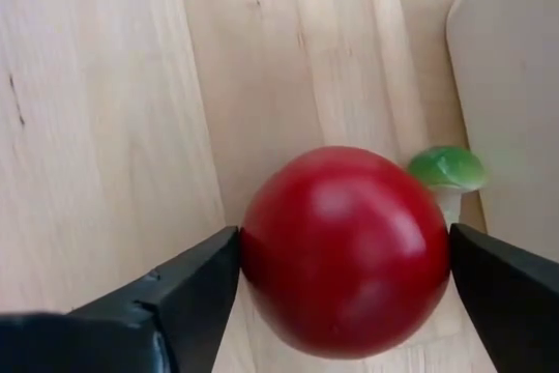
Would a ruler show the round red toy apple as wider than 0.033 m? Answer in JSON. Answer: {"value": true}
